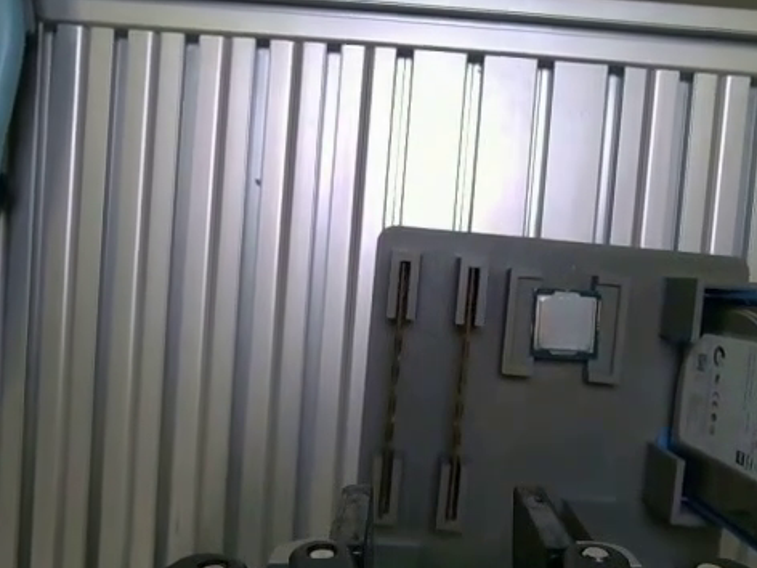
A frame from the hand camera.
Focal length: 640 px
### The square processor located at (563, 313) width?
34 millimetres

